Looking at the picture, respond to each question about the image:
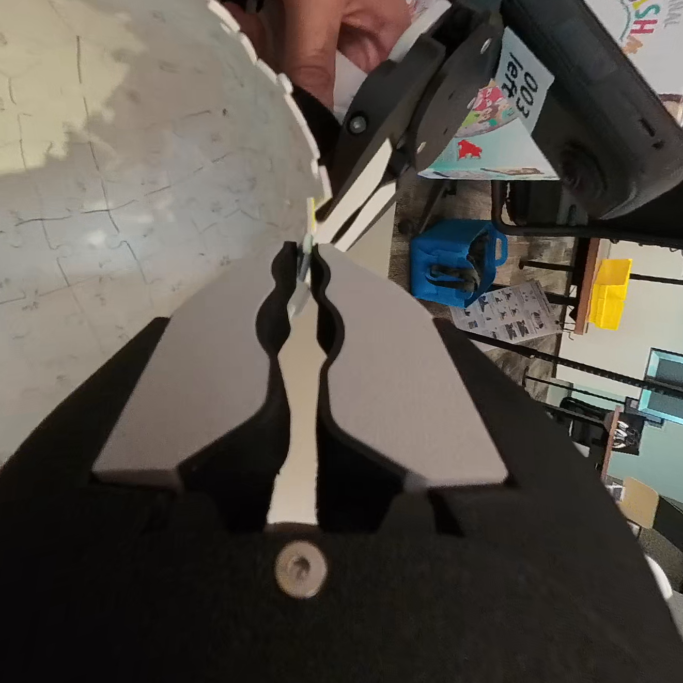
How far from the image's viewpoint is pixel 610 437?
358.5 centimetres

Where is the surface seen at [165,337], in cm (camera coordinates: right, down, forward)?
(-3.8, -0.1, 8.6)

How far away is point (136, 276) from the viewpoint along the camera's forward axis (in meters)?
0.158

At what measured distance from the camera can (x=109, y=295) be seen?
6.01 inches

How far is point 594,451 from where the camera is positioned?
379.9 centimetres

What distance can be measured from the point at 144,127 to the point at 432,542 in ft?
0.490

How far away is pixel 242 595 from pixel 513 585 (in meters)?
0.031

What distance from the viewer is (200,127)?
0.133m

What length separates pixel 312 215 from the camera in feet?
0.406

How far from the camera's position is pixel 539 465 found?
7.1 cm

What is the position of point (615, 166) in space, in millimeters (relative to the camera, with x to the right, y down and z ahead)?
(94, -62, 145)

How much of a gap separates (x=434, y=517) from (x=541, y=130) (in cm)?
17.0

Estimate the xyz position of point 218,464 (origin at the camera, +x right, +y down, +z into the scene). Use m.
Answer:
(-0.020, 0.018, 0.067)

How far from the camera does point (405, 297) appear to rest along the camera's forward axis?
10.2 cm

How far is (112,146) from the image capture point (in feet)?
0.443
